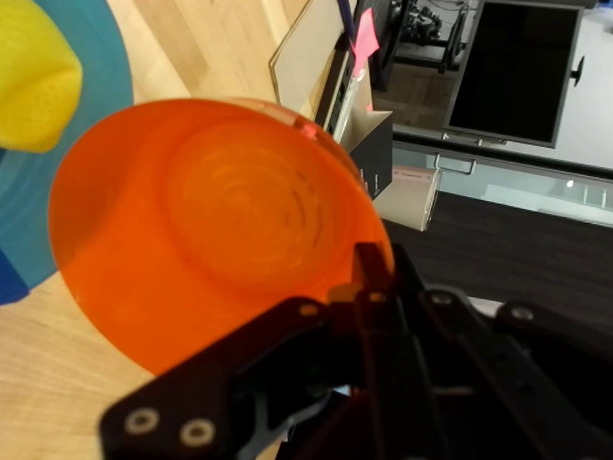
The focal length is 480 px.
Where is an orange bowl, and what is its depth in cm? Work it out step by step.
Location: (212, 214)
Edges: (63, 276), (343, 153)
Span in pixels = √((343 - 63)² + (276 - 153)²) = 306 px
Real span ≈ 11.4 cm
Depth = focal length · real span / span in pixels = 480 · 11.4 / 306 = 17.9 cm
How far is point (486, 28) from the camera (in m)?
3.93
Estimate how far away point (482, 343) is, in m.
0.10
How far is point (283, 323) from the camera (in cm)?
11.2
